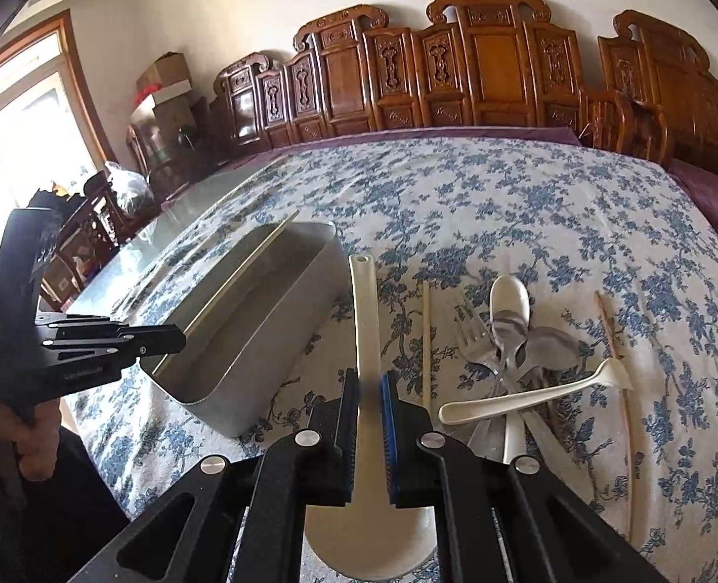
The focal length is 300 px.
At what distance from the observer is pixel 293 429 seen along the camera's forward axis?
19.8 centimetres

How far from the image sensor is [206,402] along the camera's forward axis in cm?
16.9

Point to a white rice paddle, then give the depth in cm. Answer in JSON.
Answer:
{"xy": [364, 313], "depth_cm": 12.7}

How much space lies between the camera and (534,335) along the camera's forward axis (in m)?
0.196

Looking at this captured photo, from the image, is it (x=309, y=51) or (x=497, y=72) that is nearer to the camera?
(x=497, y=72)

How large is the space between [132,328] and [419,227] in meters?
0.311

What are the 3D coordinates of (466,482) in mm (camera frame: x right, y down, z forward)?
(25, 45, 58)

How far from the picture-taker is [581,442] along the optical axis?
13.4 centimetres

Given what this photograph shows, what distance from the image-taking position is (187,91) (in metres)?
1.507

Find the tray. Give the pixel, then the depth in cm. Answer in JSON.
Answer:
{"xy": [253, 348], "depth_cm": 19.8}

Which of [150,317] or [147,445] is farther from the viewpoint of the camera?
[150,317]

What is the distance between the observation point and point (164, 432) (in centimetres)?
21.7

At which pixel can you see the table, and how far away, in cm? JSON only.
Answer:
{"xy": [139, 264], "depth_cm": 55.7}

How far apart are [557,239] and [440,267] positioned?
13.8cm

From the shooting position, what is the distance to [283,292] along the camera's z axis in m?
0.318

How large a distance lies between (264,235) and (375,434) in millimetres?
276

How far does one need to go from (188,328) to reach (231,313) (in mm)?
64

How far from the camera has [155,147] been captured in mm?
1539

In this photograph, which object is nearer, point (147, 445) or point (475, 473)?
point (475, 473)

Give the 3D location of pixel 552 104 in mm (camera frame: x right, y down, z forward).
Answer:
(746, -751, 845)
